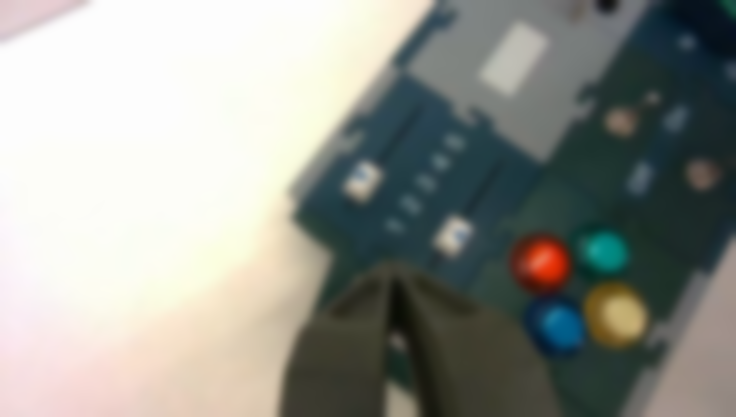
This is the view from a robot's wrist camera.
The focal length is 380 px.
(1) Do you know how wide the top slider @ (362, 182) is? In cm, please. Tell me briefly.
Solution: The breadth of the top slider @ (362, 182) is about 1.5 cm.
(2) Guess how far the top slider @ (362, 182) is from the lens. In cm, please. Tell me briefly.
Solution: The camera sees the top slider @ (362, 182) at a depth of 19.3 cm.
